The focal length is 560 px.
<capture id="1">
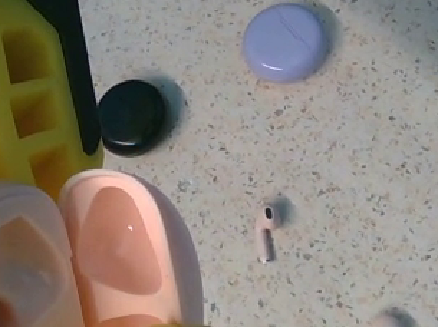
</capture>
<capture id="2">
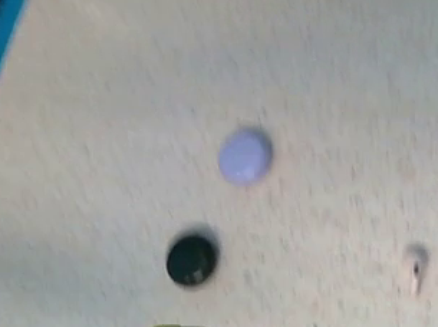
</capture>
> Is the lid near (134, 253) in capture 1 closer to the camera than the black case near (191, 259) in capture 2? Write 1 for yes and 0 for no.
1
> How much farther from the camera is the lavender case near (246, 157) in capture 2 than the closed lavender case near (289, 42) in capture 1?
17.7 centimetres
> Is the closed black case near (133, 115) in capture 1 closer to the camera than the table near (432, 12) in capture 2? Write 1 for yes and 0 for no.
1
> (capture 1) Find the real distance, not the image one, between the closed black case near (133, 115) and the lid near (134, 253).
25.2 centimetres
